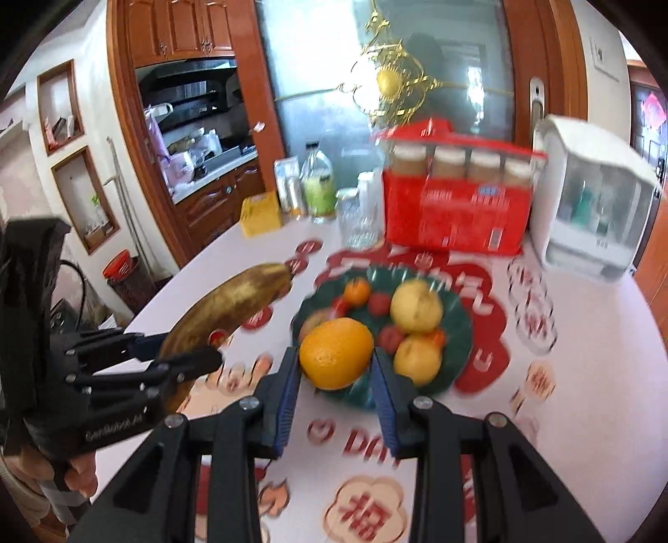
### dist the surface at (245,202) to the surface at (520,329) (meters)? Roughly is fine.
0.74m

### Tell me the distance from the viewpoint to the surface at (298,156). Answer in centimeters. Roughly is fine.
65cm

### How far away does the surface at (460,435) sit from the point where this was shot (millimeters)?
63mm

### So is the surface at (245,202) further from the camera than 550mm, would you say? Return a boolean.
true

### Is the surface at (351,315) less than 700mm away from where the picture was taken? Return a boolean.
true

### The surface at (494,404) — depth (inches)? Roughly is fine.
9in

